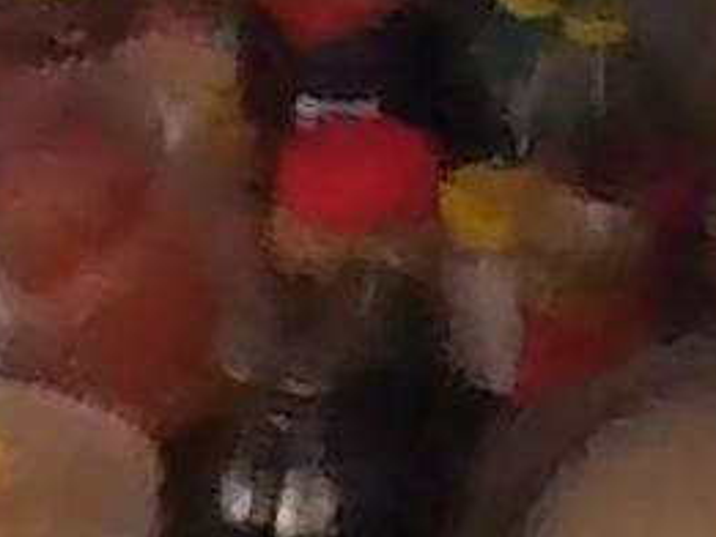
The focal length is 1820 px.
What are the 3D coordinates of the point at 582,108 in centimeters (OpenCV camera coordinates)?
(11.8, -8.4, 95.5)

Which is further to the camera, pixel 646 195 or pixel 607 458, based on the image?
pixel 646 195

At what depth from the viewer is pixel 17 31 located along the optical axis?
1.05 meters

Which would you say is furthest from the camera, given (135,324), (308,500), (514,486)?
(135,324)

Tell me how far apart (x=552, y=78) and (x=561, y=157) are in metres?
0.04

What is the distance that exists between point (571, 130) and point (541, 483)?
36.2 centimetres

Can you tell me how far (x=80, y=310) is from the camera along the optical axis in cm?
94.3

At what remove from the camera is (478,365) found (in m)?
0.96

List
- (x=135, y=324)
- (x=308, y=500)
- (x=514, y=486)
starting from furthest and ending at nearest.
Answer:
1. (x=135, y=324)
2. (x=308, y=500)
3. (x=514, y=486)

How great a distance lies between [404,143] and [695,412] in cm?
37.1

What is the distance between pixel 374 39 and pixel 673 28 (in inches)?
7.27

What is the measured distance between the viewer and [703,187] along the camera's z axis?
0.95 metres

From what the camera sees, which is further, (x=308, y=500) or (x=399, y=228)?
(x=399, y=228)

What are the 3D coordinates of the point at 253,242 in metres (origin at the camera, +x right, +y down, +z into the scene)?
(-0.056, -0.014, 0.980)

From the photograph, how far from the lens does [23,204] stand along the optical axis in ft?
3.29

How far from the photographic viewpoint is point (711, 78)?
932 mm

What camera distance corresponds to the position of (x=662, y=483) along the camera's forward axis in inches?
25.65

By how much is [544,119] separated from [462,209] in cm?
6.7

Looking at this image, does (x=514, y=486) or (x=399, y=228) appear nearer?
(x=514, y=486)

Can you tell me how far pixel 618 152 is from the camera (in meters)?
0.97

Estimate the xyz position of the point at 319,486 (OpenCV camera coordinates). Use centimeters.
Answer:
(-1.8, 10.1, 85.2)

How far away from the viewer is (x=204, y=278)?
0.97m

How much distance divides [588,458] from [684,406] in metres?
0.04
